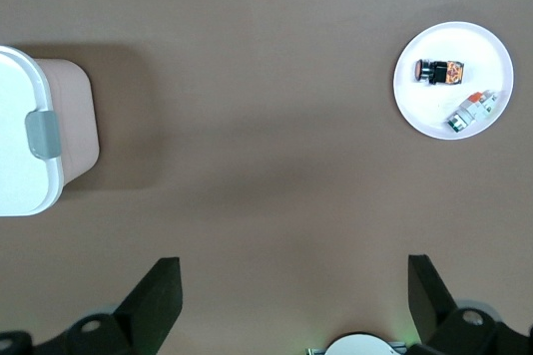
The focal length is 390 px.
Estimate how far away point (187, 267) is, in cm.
71.4
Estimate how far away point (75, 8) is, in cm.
63.1
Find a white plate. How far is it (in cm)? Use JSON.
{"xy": [427, 106], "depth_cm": 62.5}
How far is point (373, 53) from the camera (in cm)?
61.8
